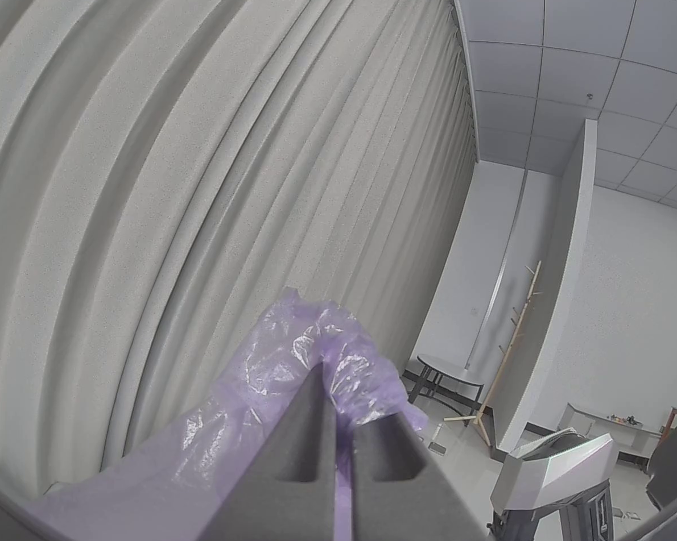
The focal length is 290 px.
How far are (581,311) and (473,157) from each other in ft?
7.061

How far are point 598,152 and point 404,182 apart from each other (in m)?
2.278

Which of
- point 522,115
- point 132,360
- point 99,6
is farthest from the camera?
point 522,115

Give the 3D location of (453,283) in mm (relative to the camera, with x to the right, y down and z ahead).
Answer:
(1347, 185, 3374)

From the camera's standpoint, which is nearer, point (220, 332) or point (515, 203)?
point (220, 332)

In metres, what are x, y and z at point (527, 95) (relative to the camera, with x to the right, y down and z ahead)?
(1.700, -1.468, 2.018)

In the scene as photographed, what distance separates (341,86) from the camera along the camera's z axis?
91.7 cm

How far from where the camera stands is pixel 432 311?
342.6 centimetres

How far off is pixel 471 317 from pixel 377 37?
3.032 meters

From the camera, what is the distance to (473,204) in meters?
3.414

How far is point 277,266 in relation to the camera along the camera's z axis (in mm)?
1046

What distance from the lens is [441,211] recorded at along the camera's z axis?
2549mm

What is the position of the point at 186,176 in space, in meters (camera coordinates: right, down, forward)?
(-0.344, -0.202, 0.594)

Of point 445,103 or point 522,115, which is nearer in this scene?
point 445,103

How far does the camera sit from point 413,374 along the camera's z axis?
11.088 ft

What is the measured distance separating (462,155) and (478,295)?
5.171ft

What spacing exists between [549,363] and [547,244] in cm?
153.6

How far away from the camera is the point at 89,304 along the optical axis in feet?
1.820

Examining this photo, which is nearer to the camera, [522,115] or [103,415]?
[103,415]

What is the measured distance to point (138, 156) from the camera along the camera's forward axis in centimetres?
51.3

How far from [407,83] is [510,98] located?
5.319 ft

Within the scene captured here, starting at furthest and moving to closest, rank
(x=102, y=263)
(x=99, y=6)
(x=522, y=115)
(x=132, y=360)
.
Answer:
(x=522, y=115) → (x=132, y=360) → (x=102, y=263) → (x=99, y=6)

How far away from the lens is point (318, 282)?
1222mm
